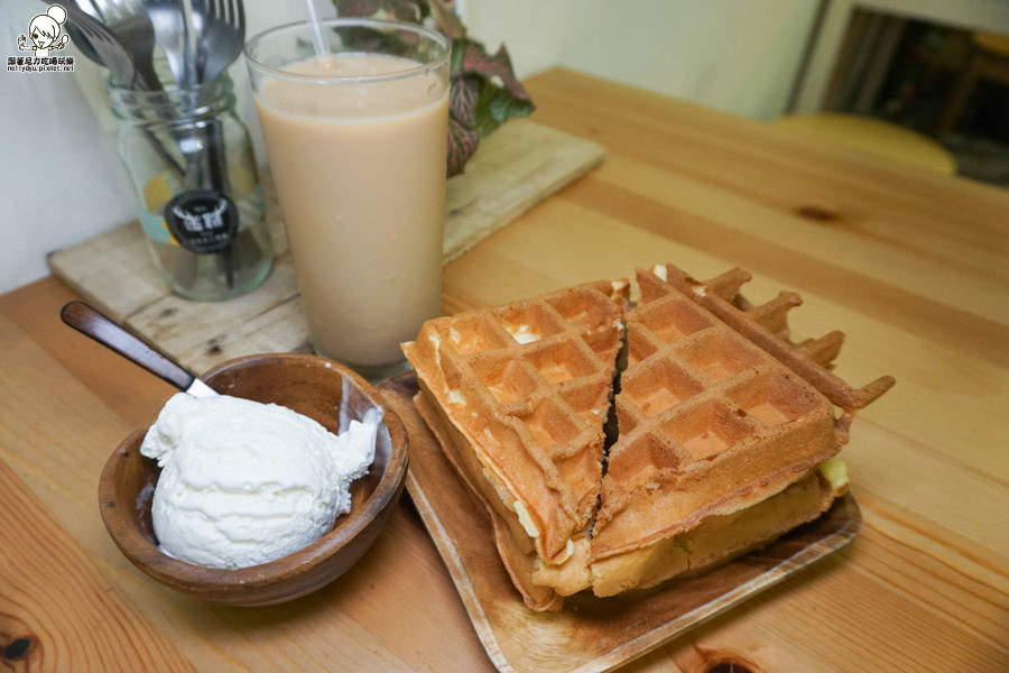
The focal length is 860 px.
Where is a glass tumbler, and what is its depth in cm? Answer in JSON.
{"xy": [359, 177], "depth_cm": 34.9}
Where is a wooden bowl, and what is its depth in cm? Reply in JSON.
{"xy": [292, 569], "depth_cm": 27.4}
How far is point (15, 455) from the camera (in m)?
0.364
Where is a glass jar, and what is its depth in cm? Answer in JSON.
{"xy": [195, 187], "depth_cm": 41.4}
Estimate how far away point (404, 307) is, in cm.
40.2
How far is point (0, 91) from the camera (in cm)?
41.3
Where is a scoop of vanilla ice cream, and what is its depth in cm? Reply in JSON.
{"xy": [250, 478], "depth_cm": 29.2}
